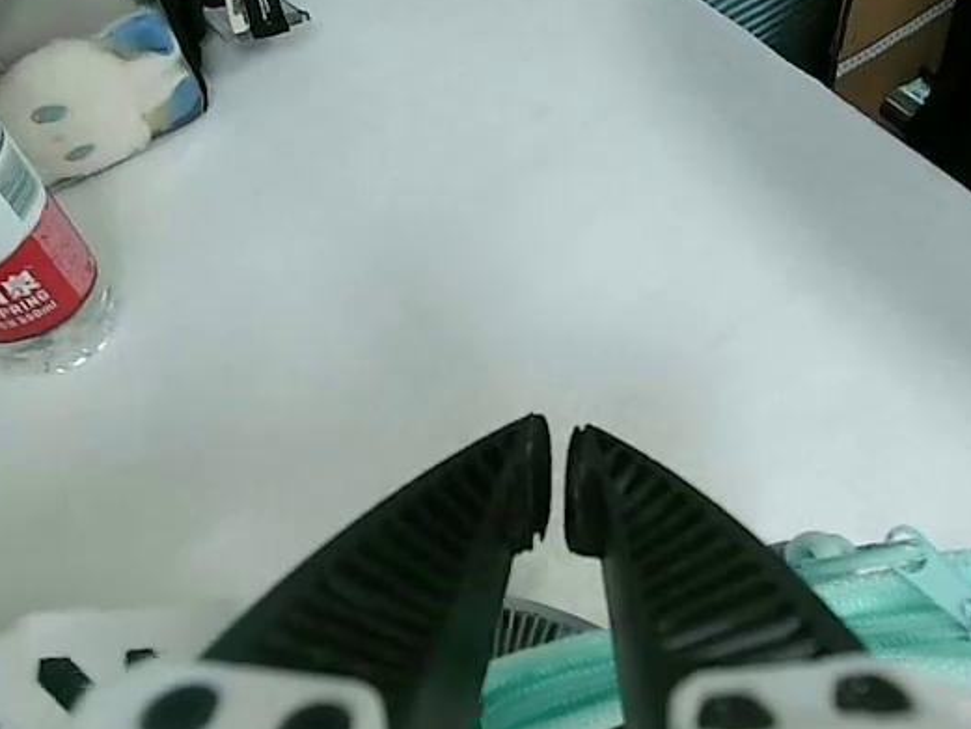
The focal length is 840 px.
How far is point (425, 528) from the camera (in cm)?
10.2
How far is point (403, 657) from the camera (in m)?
0.08
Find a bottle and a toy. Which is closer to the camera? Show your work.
Bottle: at (27, 275), depth ≈ 35.0 cm
Toy: at (82, 86), depth ≈ 42.3 cm
Depths: 35.0 < 42.3
Closer to the camera: bottle
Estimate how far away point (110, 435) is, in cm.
38.1
